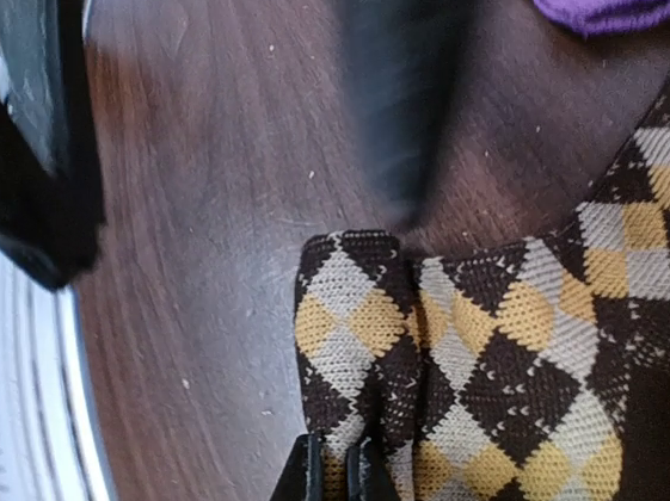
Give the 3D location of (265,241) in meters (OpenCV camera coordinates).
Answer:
(-0.022, -0.003, 0.130)

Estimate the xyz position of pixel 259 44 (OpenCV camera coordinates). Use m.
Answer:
(-0.033, -0.091, 0.161)

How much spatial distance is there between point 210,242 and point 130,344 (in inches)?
2.10

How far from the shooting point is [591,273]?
8.2cm

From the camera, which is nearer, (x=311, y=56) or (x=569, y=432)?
(x=569, y=432)

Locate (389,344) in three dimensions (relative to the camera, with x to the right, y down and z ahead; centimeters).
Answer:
(1.2, 2.1, 9.0)

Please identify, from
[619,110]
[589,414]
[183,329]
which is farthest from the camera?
[183,329]

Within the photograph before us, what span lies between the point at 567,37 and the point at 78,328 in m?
0.228

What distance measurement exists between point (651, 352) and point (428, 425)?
5.5 cm

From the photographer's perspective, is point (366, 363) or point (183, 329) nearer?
point (366, 363)

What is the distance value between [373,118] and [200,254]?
0.076m

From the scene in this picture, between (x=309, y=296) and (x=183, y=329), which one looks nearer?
(x=309, y=296)

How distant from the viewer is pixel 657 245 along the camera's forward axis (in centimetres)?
7.5

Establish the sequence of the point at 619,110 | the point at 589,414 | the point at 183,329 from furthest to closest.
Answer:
the point at 183,329
the point at 619,110
the point at 589,414

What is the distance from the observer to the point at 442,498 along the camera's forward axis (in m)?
0.081

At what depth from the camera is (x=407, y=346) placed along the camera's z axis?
0.300 ft

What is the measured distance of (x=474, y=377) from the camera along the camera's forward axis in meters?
0.087

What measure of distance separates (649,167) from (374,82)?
9.2 centimetres

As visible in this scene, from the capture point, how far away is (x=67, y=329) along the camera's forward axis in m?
0.160

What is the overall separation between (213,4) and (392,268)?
188 millimetres

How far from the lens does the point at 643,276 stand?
0.075m

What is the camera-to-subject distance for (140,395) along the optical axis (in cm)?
13.3

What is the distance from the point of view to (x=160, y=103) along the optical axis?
0.177 metres
